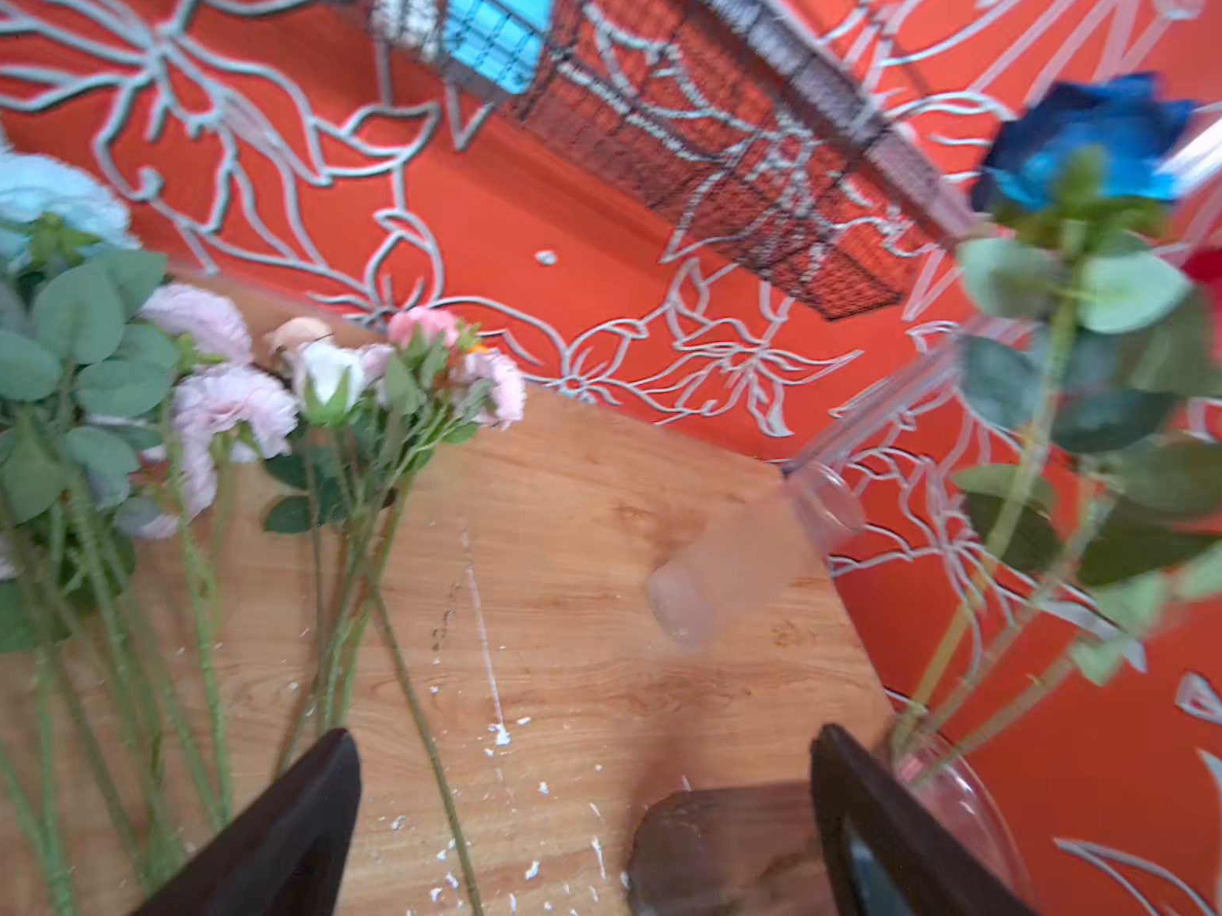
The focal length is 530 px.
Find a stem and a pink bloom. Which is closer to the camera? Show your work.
Stem: at (388, 632), depth: about 37.2 cm
Pink bloom: at (435, 320), depth: about 47.9 cm
Comparison: 37.2 < 47.9
Answer: stem
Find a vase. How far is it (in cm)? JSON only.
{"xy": [723, 870], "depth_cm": 31.4}
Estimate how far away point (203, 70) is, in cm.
38.7
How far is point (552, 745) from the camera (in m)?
0.39
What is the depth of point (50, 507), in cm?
27.5
